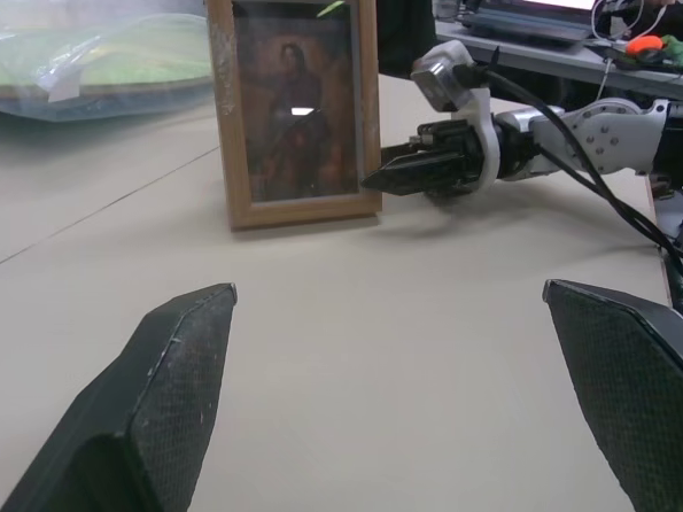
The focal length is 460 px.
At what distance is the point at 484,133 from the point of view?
1.142 feet

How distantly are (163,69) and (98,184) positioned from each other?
0.183 meters

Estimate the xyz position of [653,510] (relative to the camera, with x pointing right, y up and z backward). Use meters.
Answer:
(0.046, -0.038, -0.066)

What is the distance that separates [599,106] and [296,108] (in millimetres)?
233

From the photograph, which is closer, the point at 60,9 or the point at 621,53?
the point at 60,9

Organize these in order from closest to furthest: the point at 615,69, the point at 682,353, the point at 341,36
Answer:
the point at 682,353, the point at 341,36, the point at 615,69

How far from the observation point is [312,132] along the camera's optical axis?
342 mm

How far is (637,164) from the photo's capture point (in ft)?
1.160

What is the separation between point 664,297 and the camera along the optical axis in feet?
1.062

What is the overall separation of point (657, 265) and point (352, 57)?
28.9 centimetres

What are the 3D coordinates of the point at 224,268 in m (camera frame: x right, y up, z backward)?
(-0.080, -0.008, -0.308)

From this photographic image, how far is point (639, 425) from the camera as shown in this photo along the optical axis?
0.227 feet

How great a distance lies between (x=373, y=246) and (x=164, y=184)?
189 millimetres

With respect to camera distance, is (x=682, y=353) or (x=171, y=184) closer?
(x=682, y=353)

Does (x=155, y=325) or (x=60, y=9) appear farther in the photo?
(x=60, y=9)

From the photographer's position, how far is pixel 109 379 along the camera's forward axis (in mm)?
62

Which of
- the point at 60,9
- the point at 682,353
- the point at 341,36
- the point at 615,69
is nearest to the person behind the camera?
the point at 682,353

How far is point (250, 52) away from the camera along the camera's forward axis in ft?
1.044

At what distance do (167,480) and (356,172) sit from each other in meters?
0.311

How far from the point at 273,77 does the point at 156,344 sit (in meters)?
0.297

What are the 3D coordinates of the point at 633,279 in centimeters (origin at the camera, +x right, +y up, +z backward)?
(22.1, -1.8, -33.9)

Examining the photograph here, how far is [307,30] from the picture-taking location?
1.074ft

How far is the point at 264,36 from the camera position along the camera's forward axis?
0.319 metres
